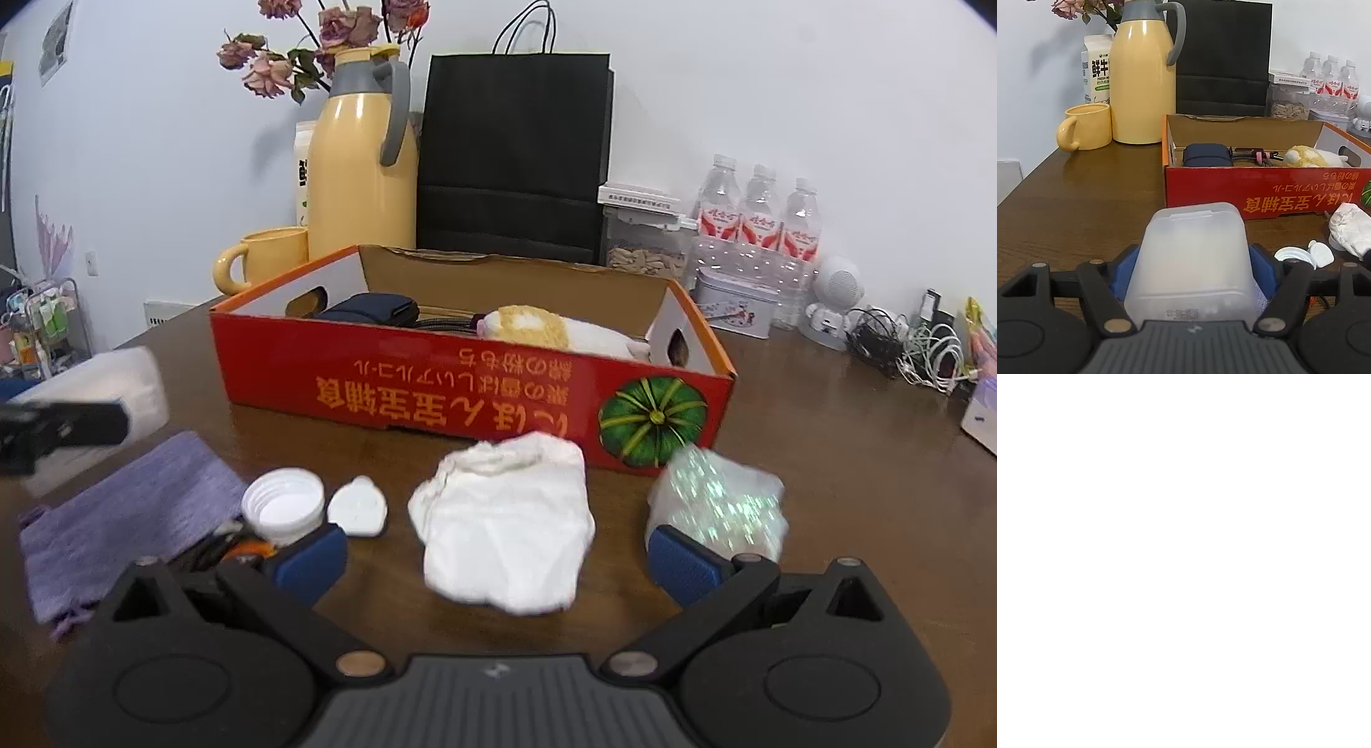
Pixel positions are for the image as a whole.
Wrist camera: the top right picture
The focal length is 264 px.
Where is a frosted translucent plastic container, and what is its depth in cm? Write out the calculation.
Location: (1194, 262)
Endpoints: (1134, 265), (1251, 264)
Span in the image = sqrt((1251 - 1134)**2 + (265 - 264)**2) = 117 px
True span ~ 5.2 cm
Depth = focal length * true span / span in the image = 264 * 5.2 / 117 = 11.7 cm
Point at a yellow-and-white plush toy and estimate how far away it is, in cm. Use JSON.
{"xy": [1313, 159], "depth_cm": 34.4}
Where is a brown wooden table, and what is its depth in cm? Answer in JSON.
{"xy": [1085, 195], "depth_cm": 34.3}
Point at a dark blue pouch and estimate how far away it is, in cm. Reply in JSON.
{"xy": [1206, 155], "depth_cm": 36.4}
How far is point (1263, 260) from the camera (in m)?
0.114
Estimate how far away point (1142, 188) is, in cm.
36.5
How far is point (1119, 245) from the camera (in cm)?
26.2
